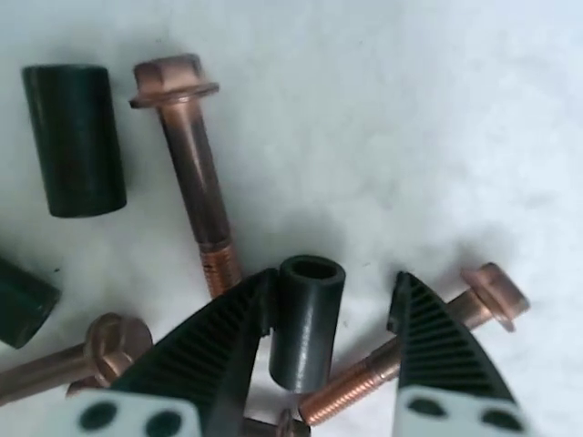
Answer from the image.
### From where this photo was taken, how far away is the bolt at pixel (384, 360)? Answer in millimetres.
133 mm

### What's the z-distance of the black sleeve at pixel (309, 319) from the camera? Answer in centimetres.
12.2 cm

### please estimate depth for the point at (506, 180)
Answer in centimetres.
12.3 cm

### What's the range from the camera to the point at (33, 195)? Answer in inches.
5.0 in

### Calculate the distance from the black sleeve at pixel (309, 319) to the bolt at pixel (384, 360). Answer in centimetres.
3.1 cm

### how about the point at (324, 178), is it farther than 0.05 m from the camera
yes

